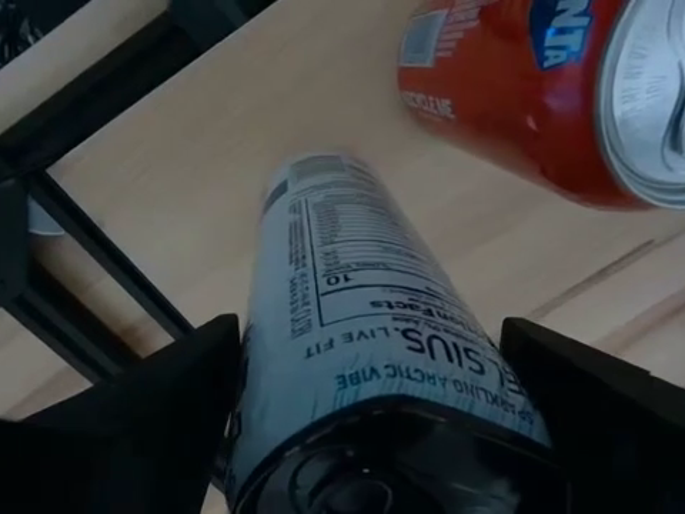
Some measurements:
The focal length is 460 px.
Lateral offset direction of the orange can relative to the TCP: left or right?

right

